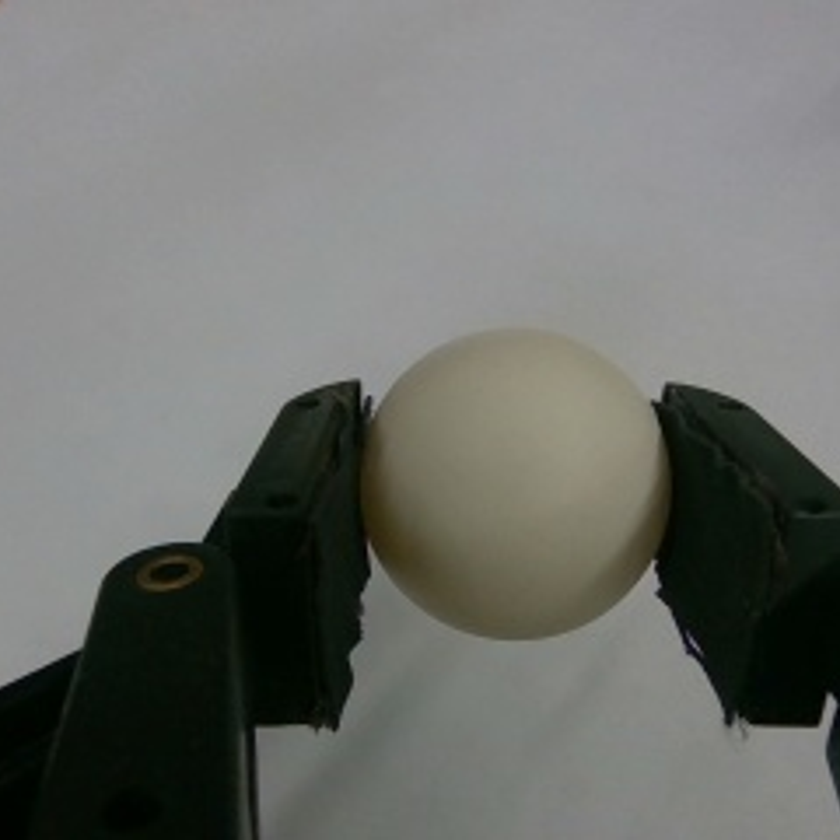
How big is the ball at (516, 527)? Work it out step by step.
True size ≈ 3.3 cm
Endpoints: (516, 330), (516, 638)
Size in pixels = 638 − 330 = 308 px
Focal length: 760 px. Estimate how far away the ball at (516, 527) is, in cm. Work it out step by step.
Depth = focal length × true size ÷ size in pixels = 760 × 3.3 ÷ 308 = 8.1 cm
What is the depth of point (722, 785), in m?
0.17
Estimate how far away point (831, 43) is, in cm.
31.5
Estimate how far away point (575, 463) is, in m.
0.08
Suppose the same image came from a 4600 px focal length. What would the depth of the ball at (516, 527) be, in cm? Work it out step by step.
Depth = focal length × true size ÷ size in pixels = 4600 × 3.3 ÷ 308 = 49.3 cm
